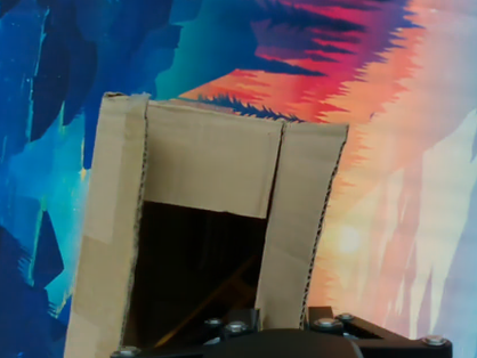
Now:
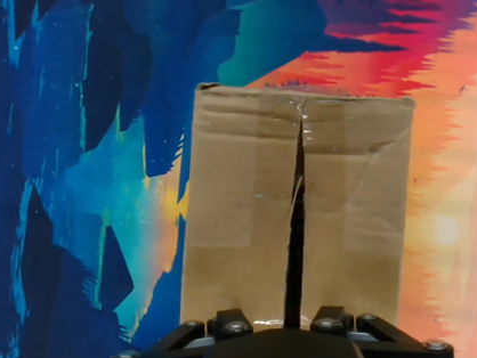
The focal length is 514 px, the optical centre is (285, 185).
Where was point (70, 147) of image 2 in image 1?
[17, 136]
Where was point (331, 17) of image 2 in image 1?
[262, 41]
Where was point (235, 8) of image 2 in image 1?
[176, 24]
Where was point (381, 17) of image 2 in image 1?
[306, 44]
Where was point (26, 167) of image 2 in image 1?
out of view
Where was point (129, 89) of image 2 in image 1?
[75, 88]
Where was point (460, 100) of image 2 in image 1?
[370, 125]
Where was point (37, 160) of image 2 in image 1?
out of view
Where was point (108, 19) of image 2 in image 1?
[62, 23]
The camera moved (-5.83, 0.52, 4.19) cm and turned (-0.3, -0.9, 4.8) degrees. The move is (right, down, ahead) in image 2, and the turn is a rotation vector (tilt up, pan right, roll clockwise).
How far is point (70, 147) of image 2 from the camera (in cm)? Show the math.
Same point in image 1: (17, 136)
Lens distortion: small
Corrected for the turn = (17, 136) rotated by (0.3, 0.9, -4.8) degrees = (24, 156)
Shift in x = 24 - 70 = -46 px
Pixels from centre = 24 - 285 = -261 px
Depth = (focal length × move right - pixels from centre × move ahead) / shift = (514 × (-5.83) - (-261) × 4.19) / (-46) = (-2996.62 - (-1093.59)) / (-46) = -1903.03 / (-46) = 41.4 cm
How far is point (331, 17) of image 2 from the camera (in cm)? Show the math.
Same point in image 1: (262, 41)
Lens distortion: small
Corrected for the turn = (262, 41) rotated by (0.3, 0.9, -4.8) degrees = (258, 40)
Shift in x = 258 - 331 = -73 px
Pixels from centre = 258 - 285 = -27 px
Depth = (focal length × move right - pixels from centre × move ahead) / shift = (514 × (-5.83) - (-27) × 4.19) / (-73) = (-2996.62 - (-113.13)) / (-73) = -2883.49 / (-73) = 39.5 cm
